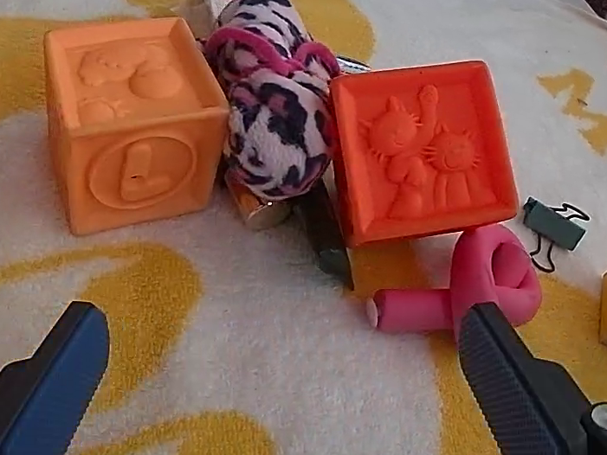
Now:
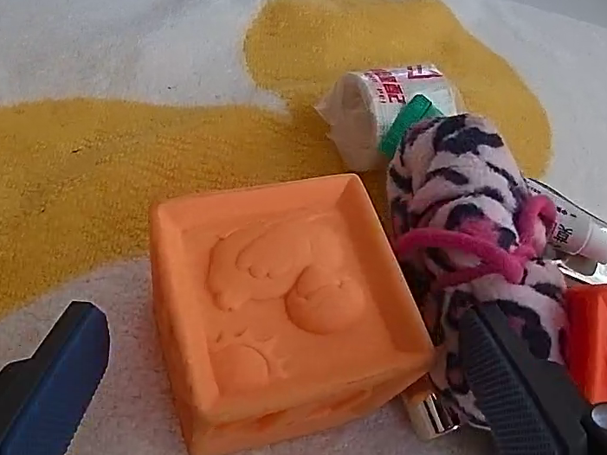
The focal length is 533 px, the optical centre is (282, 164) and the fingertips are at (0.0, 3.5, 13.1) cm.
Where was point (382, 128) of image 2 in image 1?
[216, 15]
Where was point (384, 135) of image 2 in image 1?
[217, 18]
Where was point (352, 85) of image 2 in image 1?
out of view
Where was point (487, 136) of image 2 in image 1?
out of view
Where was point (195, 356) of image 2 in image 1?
[67, 109]
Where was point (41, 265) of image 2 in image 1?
out of view
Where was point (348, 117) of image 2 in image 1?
[193, 11]
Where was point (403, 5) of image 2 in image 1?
out of view
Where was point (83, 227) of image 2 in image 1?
out of view
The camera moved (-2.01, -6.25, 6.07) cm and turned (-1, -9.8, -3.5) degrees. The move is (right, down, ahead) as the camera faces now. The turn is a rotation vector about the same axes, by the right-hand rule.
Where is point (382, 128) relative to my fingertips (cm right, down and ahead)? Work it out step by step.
Match in image 1: (216, 15)
Lens distortion: small
With the camera's turn undone = (216, 15) rotated by (1, 9.8, 3.5) degrees = (317, 5)
Disparity in y = 5 − 128 = -123 px
Pixels from centre = 5 − 164 = -159 px
Depth = (focal length × move down − pixels from centre × move ahead) / disparity = (533 × (-6.25) − (-159) × 6.07) / (-123) = (-3331.25 − (-965.13)) / (-123) = -2366.12 / (-123) = 19.2 cm
Right of the camera = (x − centre x) × depth / focal length = (382 − 282) × 19.2 / 533 = 3.6 cm
Down from the camera = (y − centre y) × depth / focal length = (128 − 164) × 19.2 / 533 = -1.3 cm
From the fingertips = (right, down, depth) − fingertips = (3.6, -1.3, 19.2) − (0.0, 3.5, 13.1) = (3.6, -4.8, 6.1) cm
If I closed now, would that point be between the fingertips? no
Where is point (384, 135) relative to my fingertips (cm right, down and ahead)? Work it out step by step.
Match in image 1: (217, 18)
Lens distortion: small
With the camera's turn undone = (217, 18) rotated by (1, 9.8, 3.5) degrees = (318, 8)
Disparity in y = 8 − 135 = -127 px
Pixels from centre = 8 − 164 = -156 px
Depth = (focal length × move down − pixels from centre × move ahead) / disparity = (533 × (-6.25) − (-156) × 6.07) / (-127) = (-3331.25 − (-946.92)) / (-127) = -2384.33 / (-127) = 18.8 cm
Right of the camera = (x − centre x) × depth / focal length = (384 − 282) × 18.8 / 533 = 3.6 cm
Down from the camera = (y − centre y) × depth / focal length = (135 − 164) × 18.8 / 533 = -1.0 cm
From the fingertips = (right, down, depth) − fingertips = (3.6, -1.0, 18.8) − (0.0, 3.5, 13.1) = (3.6, -4.5, 5.7) cm
If I closed now, would that point be between the fingertips? no
